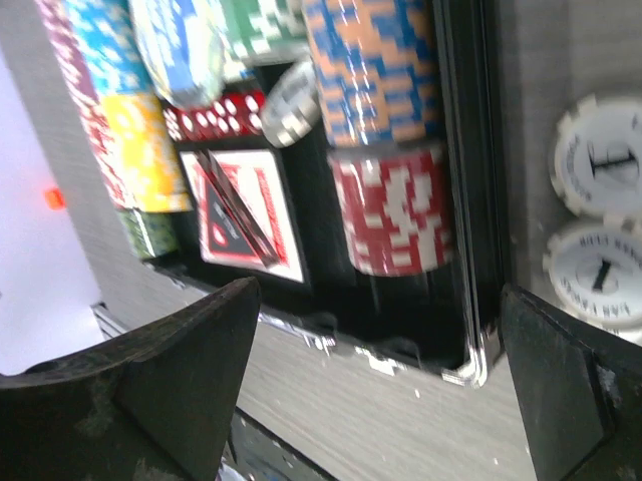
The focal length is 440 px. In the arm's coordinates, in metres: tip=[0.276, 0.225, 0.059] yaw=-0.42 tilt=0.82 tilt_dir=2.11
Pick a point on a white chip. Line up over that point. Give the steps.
White chip: pixel (622, 162)
Spot straight below the gripper: (429, 259)
Error right in the image ≈ 0.058 m
Error up in the image ≈ 0.048 m
Image right, in the arm's axes = (cos(yaw), sin(yaw)) = (cos(-0.42), sin(-0.42)) = (0.913, -0.408)
Image up, in the arm's axes = (-sin(yaw), cos(yaw)) = (0.408, 0.913)
Move = error right × image right + error up × image up = 0.058 × (0.913, -0.408) + 0.048 × (0.408, 0.913) = (0.073, 0.020) m
Target = tip + move = (0.276, 0.225) + (0.073, 0.020) = (0.349, 0.245) m
Length of the move = √(0.073² + 0.020²) = 0.076 m
Lined up already (within 0.02 m)? 0.076 ≥ 0.02, so no
